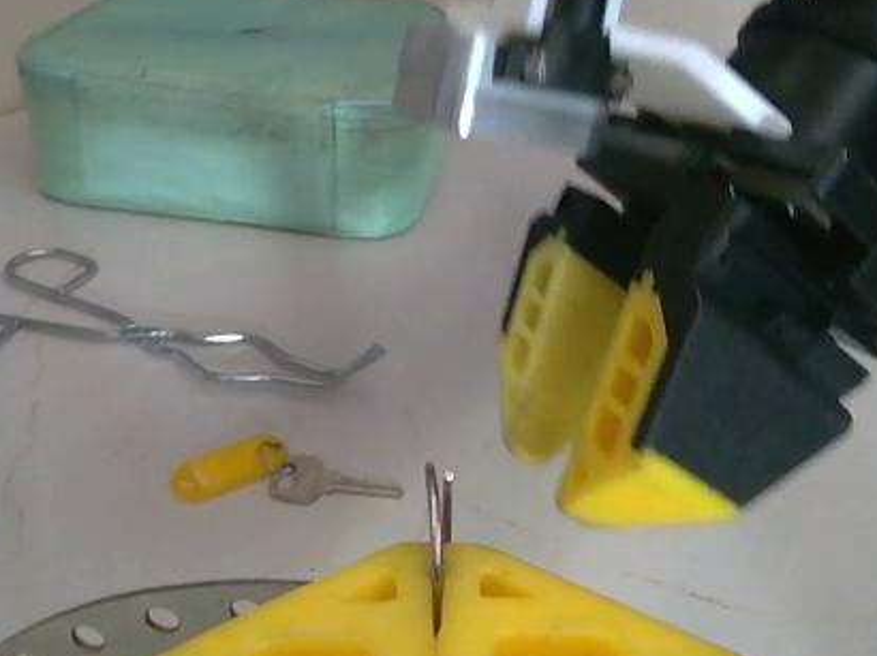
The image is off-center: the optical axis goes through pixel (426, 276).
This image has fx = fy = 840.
Q1. In inches, how far is the yellow-tagged key from the fingertips along x, y and z, given camera axes x right, y down, z forward? Positive values mean it lies in that axis's positive direction from the fingertips.
A1. (-3.0, 1.6, 10.0)

Q2. To reach the mint green pouch, what x, y, z offset in inches should be added to the fingertip position? Axes are the camera's: x right, y down, z forward.
A2. (-4.9, -5.3, 15.3)

